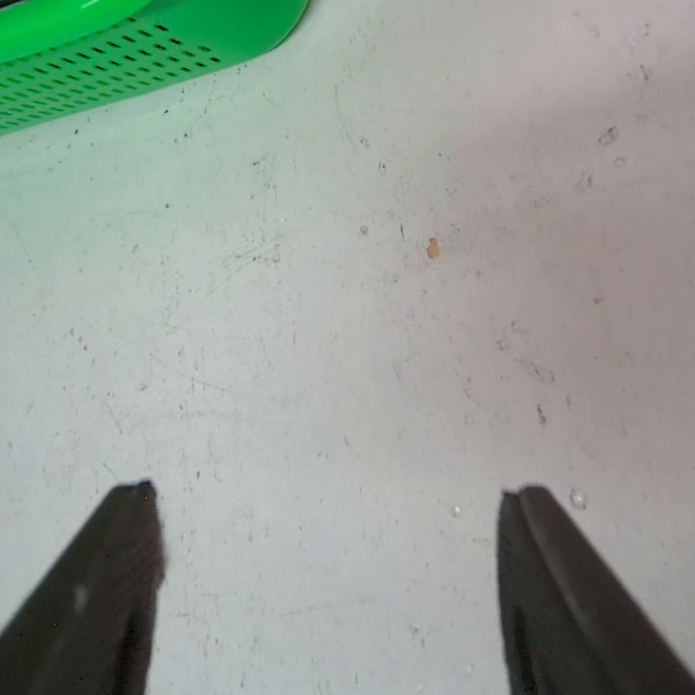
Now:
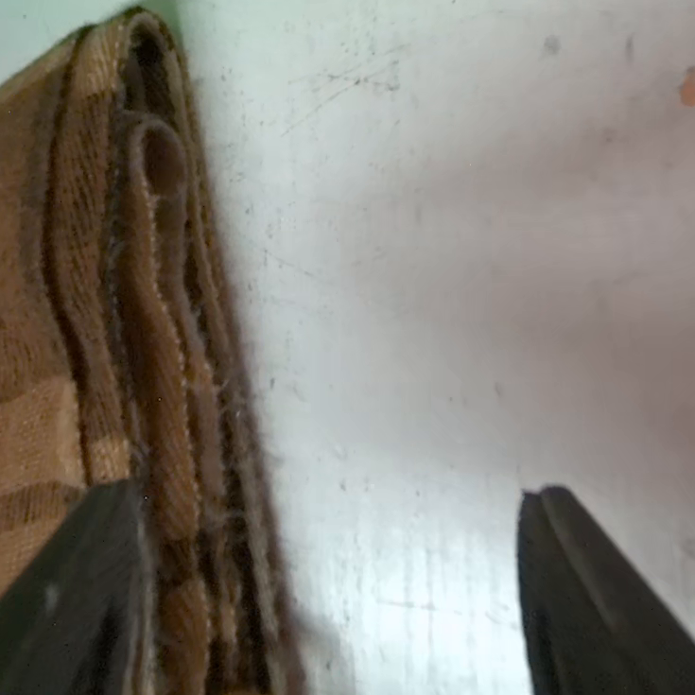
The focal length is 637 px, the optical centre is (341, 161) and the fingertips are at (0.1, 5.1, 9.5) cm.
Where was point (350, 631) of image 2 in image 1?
[257, 649]
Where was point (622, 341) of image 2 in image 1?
[410, 395]
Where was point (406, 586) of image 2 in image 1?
[295, 600]
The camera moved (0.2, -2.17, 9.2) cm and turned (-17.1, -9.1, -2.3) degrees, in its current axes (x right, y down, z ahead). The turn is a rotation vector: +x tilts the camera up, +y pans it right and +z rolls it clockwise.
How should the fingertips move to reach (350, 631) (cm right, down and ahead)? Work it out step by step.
Match in image 1: (257, 649)
Lens distortion: small
Without the rotation = (257, 649) rotated by (17.1, 9.1, 2.3) degrees = (351, 393)
Parallax in y = 393 - 631 = -238 px
Pixels from centre = 393 - 161 = 232 px
Depth = (focal length * move down - pixels from centre * move ahead) / parallax = (637 * (-2.17) - 232 * 9.2) / (-238) = (-1382.29 - 2134.4) / (-238) = -3516.69 / (-238) = 14.8 cm
Right of the camera ≈ 0.2 cm
Down from the camera ≈ 10.2 cm
From the fingertips = (right, down, depth) - fingertips = (0.2, 10.2, 14.8) - (0.1, 5.1, 9.5) = (0.1, 5.1, 5.3) cm
Is that point where the fingertips would close? no
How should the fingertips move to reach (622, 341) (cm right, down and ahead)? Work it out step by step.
Match in image 1: (410, 395)
Lens distortion: small, but non-square pixels can throw off triangulation
Estimated depth ≈ 11.6 cm
Right of the camera ≈ 5.1 cm
Down from the camera ≈ 3.1 cm
From the fingertips = (right, down, depth) - fingertips = (5.1, 3.1, 11.6) - (0.1, 5.1, 9.5) = (5.0, -2.0, 2.1) cm
Is that point where the fingertips would close? no
